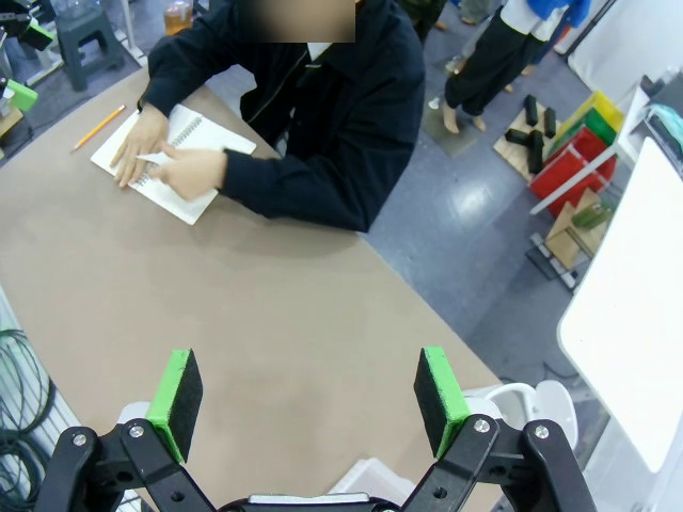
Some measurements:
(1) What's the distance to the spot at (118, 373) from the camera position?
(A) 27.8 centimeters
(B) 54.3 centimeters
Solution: (B)
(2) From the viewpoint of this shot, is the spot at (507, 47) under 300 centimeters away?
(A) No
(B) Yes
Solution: (B)
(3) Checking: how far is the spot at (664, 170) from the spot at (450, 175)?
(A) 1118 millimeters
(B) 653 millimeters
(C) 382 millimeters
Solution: (A)
